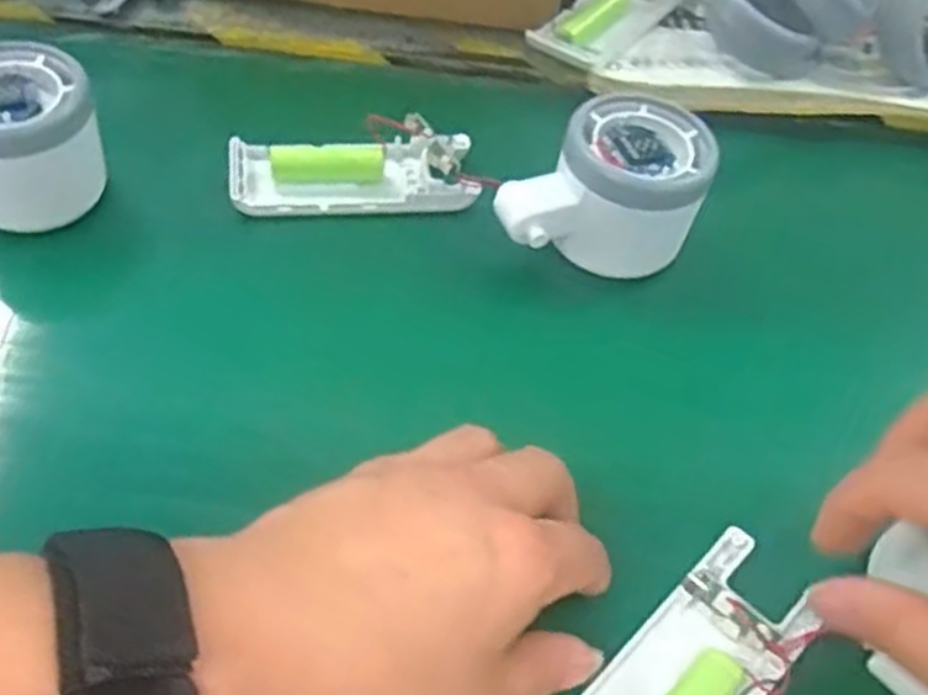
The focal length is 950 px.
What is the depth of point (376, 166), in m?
0.389
